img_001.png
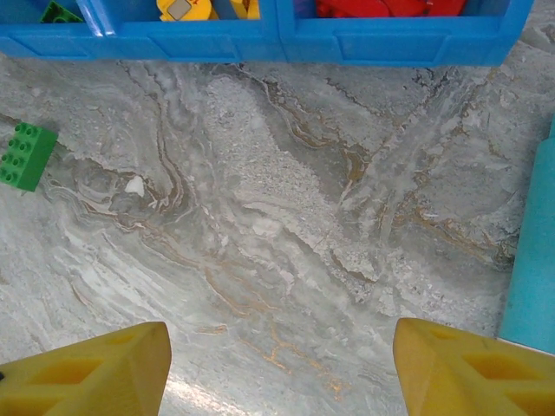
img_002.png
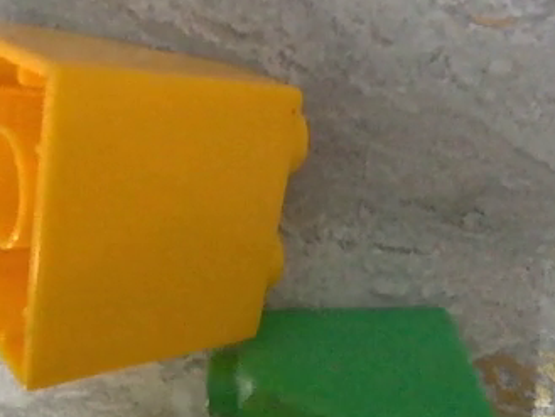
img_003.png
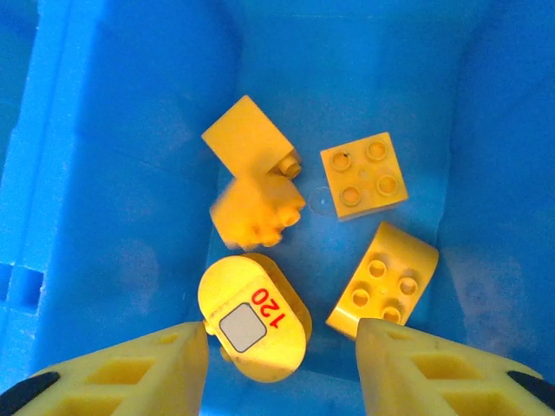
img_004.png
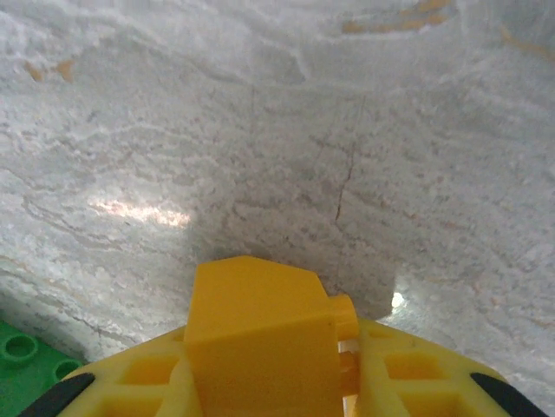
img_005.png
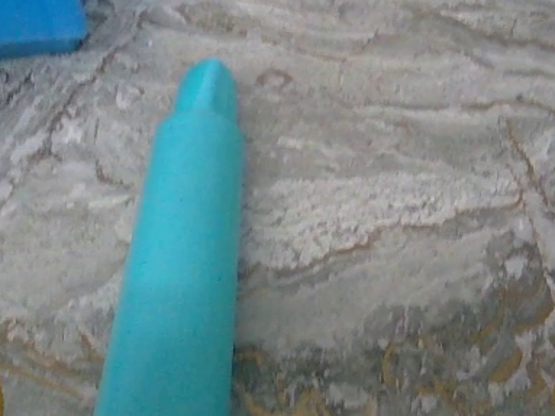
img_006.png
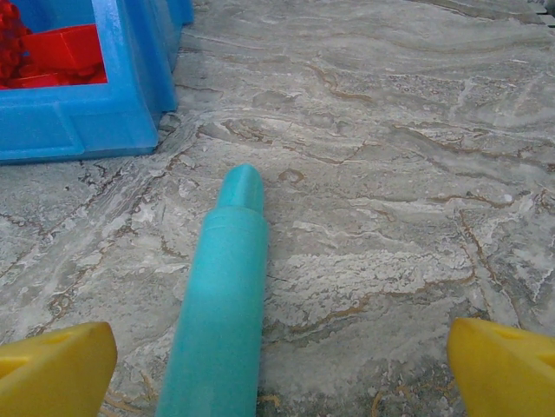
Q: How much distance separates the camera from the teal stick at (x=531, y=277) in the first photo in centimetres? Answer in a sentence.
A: The teal stick at (x=531, y=277) in the first photo is at a depth of 20.0 centimeters.
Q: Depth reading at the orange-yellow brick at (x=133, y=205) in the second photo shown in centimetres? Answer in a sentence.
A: The orange-yellow brick at (x=133, y=205) in the second photo shown appears at a camera distance of 6.4 centimeters.
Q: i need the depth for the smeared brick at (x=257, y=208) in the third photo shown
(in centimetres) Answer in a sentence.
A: The smeared brick at (x=257, y=208) in the third photo shown sits 15.1 centimeters from the camera.
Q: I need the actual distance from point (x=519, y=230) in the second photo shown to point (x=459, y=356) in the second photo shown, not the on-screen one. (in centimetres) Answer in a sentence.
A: A string stretched from point (x=519, y=230) in the second photo shown to point (x=459, y=356) in the second photo shown would measure 2.0 centimeters.
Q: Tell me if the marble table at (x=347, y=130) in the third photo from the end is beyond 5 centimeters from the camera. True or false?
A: True.
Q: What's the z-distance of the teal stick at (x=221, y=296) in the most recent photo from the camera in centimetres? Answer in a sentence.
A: As far as I can tell, the teal stick at (x=221, y=296) in the most recent photo is 12.7 centimeters from the camera.
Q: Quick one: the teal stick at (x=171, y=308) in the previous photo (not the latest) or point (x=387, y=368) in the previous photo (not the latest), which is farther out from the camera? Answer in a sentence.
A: Of the two, point (x=387, y=368) in the previous photo (not the latest) and the teal stick at (x=171, y=308) in the previous photo (not the latest), the farther is point (x=387, y=368) in the previous photo (not the latest).
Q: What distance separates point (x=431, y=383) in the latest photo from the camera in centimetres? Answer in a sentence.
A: Along the camera's viewing axis, point (x=431, y=383) in the latest photo is 13.5 centimeters out.
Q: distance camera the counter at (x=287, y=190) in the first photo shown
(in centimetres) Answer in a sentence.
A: The counter at (x=287, y=190) in the first photo shown is at a depth of 27.8 centimeters.
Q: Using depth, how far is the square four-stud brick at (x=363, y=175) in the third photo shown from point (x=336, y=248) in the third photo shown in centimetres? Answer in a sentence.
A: Between the square four-stud brick at (x=363, y=175) in the third photo shown and point (x=336, y=248) in the third photo shown, the distance is 5.2 centimeters.
